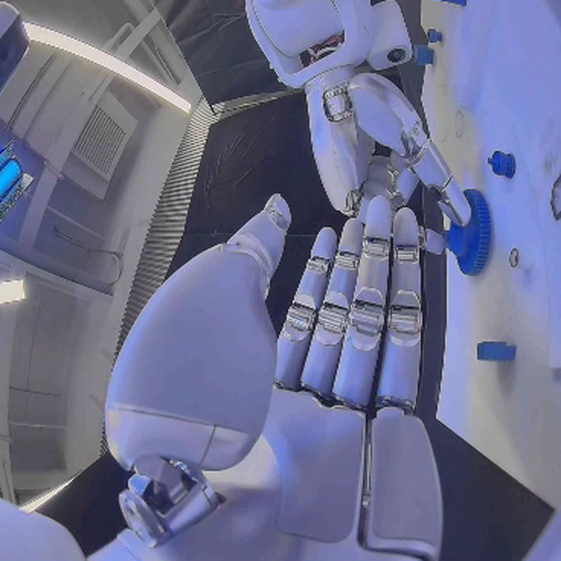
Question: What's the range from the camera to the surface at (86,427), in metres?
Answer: Roughly 1.185 m from the viewpoint.

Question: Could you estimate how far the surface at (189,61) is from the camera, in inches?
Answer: 36.5 in or so.

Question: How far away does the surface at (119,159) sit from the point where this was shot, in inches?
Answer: I'd estimate 53.4 in.

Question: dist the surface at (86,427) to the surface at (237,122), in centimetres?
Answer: approx 247.2 cm

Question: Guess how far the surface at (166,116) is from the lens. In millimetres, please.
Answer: About 1572 mm.

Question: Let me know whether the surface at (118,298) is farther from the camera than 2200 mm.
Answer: no

